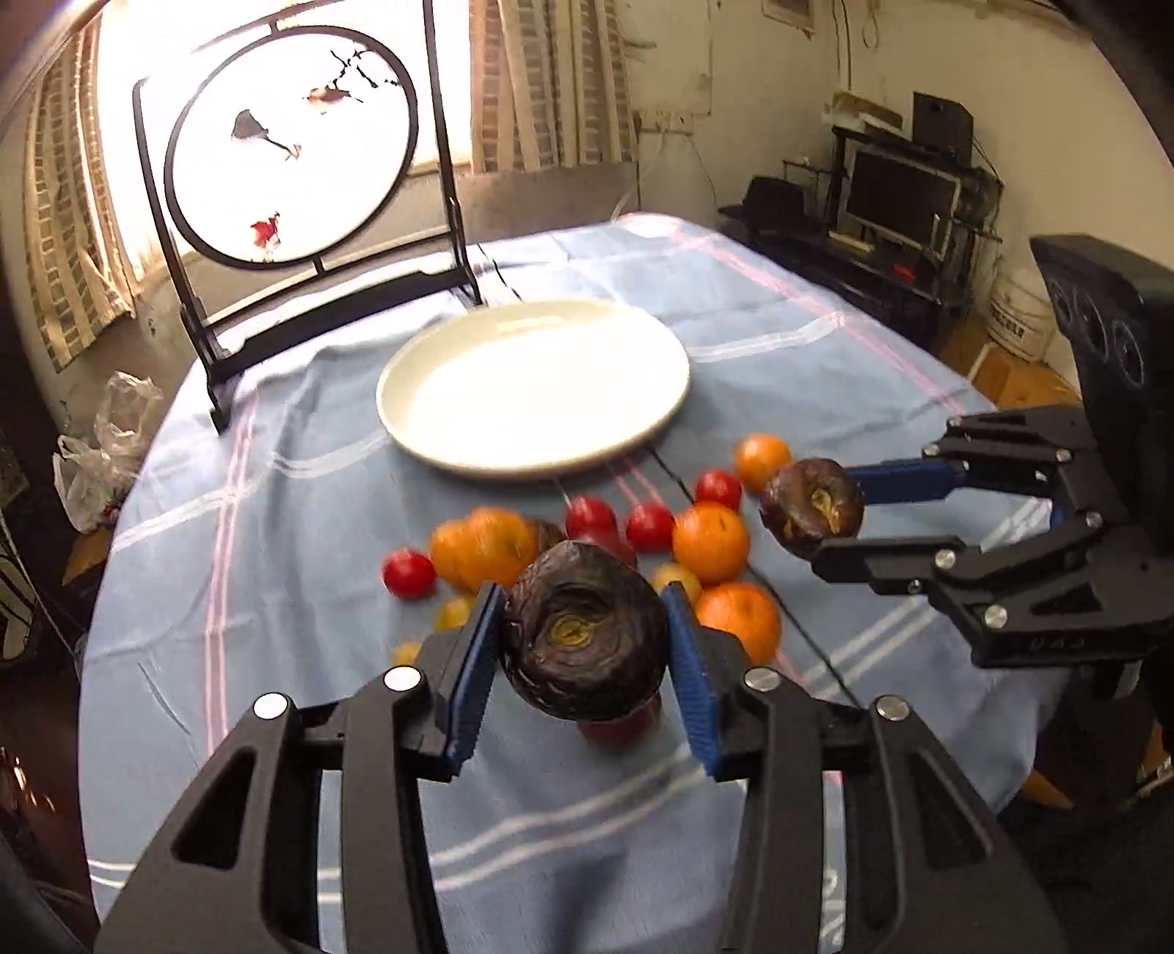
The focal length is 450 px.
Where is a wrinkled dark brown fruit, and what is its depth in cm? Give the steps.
Position in the image: (585, 641)
Edges: (506, 621), (668, 644)
Apparent span = √((668 − 506)² + (644 − 621)²) = 164 px
True span ≈ 3.9 cm
Distance = focal length × true span ÷ apparent span = 450 × 3.9 ÷ 164 = 10.7 cm
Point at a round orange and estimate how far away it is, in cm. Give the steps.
Position in the image: (711, 541)
Edges: (679, 515), (743, 568)
Apparent span = √((743 − 679)² + (568 − 515)²) = 83 px
True span ≈ 4.5 cm
Distance = focal length × true span ÷ apparent span = 450 × 4.5 ÷ 83 = 24.4 cm
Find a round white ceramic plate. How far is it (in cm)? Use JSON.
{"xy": [527, 389], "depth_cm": 37.6}
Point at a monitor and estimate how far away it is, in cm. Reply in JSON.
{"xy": [894, 194], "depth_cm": 95.4}
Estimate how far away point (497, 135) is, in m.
0.815
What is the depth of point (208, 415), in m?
0.403
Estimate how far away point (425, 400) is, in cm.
36.7
